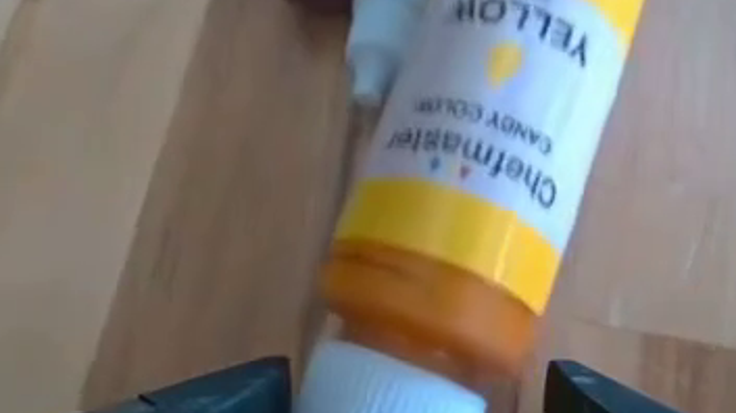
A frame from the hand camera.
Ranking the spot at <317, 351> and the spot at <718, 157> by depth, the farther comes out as the spot at <718, 157>.
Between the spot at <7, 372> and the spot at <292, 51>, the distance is 91 mm.
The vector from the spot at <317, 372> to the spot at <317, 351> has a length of 4 mm.
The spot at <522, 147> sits 100 mm from the camera.
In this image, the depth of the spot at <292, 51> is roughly 154 mm.
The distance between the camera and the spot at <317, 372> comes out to 97 mm.
